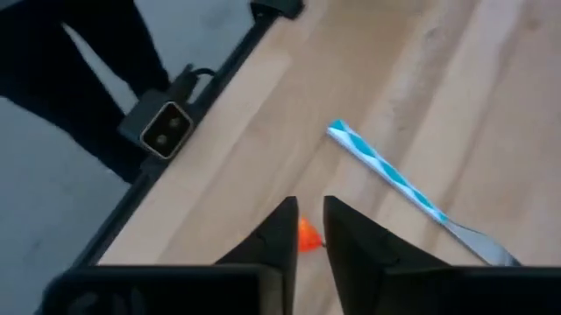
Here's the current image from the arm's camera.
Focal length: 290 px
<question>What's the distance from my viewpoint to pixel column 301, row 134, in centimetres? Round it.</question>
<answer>26 cm, roughly.</answer>
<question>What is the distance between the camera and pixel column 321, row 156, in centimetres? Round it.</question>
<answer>Roughly 25 cm from the viewpoint.</answer>
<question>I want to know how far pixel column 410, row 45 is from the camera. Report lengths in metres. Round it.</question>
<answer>It's roughly 0.28 m from the lens.</answer>
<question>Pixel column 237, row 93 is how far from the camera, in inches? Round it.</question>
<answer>It's 11 in away.</answer>
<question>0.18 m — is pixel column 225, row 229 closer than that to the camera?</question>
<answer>No.</answer>
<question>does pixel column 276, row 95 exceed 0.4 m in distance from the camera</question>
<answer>No.</answer>
